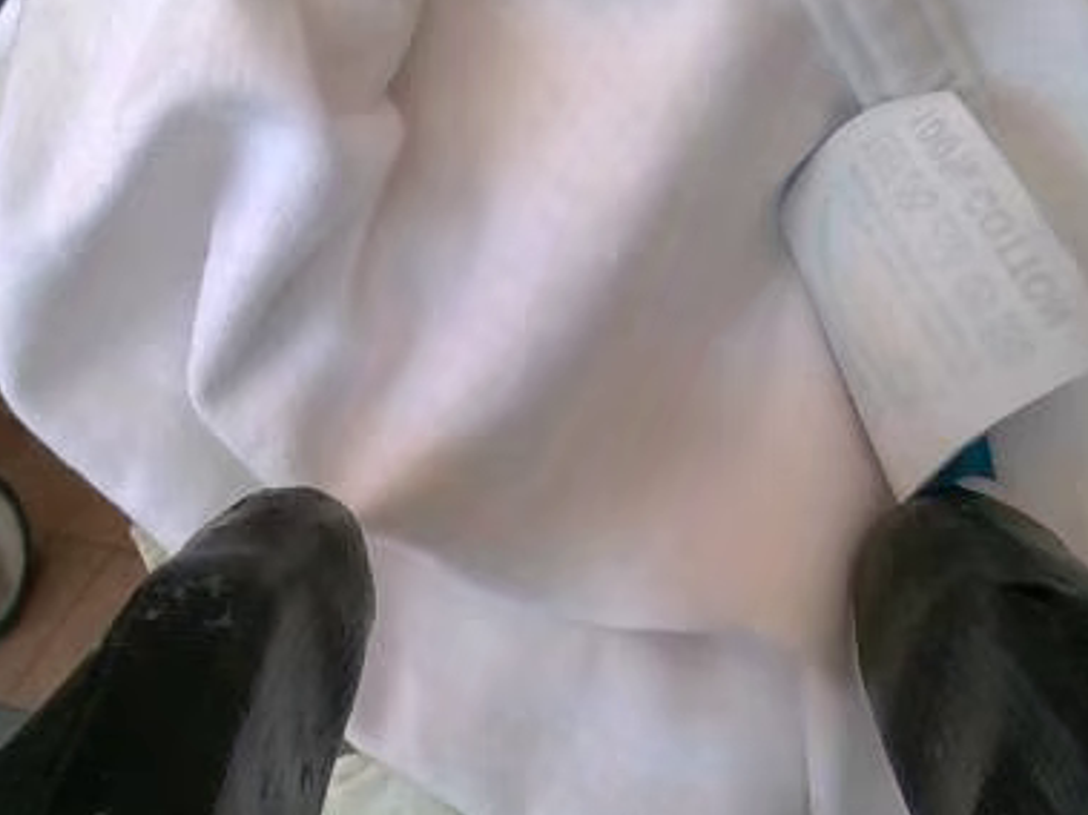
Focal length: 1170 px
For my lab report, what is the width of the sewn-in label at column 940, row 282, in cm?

2.0 cm

